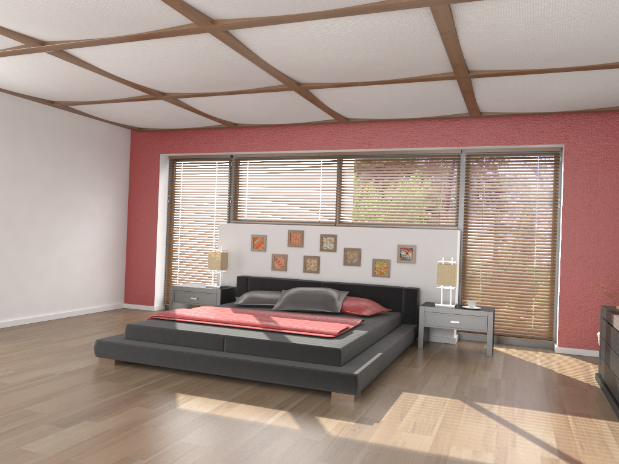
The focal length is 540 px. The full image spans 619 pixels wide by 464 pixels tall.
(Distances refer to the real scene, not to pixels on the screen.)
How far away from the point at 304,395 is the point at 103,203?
445 cm

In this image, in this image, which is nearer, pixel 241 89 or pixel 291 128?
pixel 241 89

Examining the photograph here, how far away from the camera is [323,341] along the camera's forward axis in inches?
155

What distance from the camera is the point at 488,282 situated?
5.87 meters

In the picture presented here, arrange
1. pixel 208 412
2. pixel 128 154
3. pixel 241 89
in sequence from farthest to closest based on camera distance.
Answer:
pixel 128 154 → pixel 241 89 → pixel 208 412

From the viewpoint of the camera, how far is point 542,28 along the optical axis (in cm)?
310

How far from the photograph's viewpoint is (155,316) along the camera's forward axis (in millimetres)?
4673

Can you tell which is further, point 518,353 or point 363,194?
point 363,194

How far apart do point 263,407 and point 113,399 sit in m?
0.96

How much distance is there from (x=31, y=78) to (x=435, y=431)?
13.7 feet

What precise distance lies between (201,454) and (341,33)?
2.53m

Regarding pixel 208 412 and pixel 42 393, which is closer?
pixel 208 412

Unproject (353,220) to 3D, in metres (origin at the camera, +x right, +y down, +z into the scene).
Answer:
(0.53, -0.13, 6.43)

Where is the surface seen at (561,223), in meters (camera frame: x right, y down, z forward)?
(2.54, -0.09, 5.40)

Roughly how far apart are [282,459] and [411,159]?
14.0 ft

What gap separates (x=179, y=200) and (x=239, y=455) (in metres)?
5.07

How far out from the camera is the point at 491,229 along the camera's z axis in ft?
19.0

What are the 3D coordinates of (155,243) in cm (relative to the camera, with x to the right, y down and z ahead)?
(-207, 15, 718)

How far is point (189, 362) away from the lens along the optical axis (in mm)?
3958

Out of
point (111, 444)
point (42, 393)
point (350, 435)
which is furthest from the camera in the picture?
point (42, 393)

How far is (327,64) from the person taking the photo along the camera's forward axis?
12.7 feet

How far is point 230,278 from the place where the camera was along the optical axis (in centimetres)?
664

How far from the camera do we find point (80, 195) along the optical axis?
6551 millimetres
